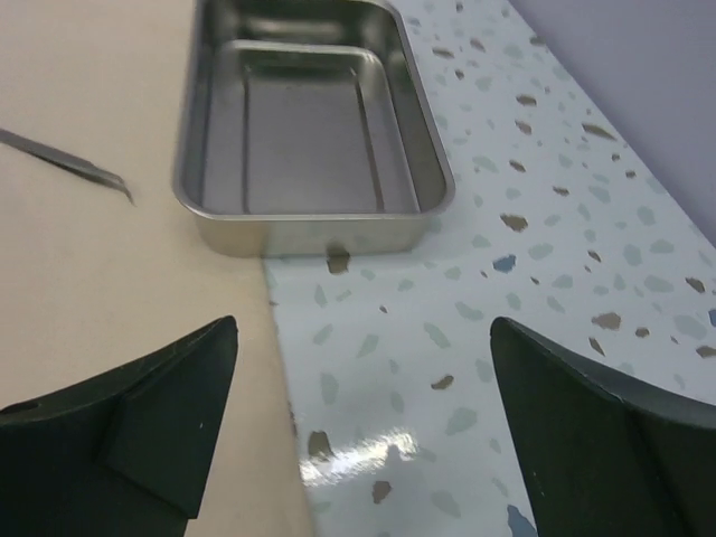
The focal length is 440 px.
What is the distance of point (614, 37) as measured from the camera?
0.380 m

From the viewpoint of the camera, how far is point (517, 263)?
292 millimetres

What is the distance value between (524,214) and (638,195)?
0.106m

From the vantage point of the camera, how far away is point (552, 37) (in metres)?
0.446

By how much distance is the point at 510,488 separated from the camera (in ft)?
0.710

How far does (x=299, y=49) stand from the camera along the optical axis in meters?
0.384

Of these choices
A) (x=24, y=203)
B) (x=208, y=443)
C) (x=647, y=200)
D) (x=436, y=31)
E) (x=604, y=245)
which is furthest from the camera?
(x=436, y=31)

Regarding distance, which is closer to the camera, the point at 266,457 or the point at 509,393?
the point at 509,393

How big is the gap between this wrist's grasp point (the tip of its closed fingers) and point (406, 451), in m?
0.101

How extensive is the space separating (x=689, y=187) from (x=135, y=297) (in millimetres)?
401

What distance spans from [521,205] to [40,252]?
0.310m

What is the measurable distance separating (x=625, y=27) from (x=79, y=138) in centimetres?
43.7

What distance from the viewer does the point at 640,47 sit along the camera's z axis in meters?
0.360

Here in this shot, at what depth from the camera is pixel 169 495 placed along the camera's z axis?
9.9 cm

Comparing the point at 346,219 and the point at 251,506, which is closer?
the point at 251,506

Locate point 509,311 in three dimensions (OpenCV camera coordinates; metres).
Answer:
(0.088, 0.022, 0.271)

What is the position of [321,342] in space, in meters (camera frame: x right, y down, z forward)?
(-0.025, 0.037, 0.244)

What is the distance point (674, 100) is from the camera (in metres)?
0.341

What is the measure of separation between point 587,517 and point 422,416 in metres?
0.147

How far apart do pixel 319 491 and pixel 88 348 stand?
0.449 ft

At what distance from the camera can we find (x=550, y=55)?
1.433 feet

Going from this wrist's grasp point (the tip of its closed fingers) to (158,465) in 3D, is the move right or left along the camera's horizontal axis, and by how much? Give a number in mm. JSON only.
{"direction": "left", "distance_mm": 43}

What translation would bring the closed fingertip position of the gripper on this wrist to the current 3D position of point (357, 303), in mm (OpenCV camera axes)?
(-4, -1, 110)

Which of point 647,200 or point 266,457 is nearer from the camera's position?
point 266,457

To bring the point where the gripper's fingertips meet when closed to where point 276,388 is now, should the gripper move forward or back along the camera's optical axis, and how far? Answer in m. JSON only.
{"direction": "forward", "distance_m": 0.075}

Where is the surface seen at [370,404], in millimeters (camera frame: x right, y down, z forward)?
(2, 67, 229)

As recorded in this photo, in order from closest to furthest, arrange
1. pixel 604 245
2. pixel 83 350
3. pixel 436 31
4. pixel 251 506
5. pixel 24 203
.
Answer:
1. pixel 251 506
2. pixel 83 350
3. pixel 24 203
4. pixel 604 245
5. pixel 436 31
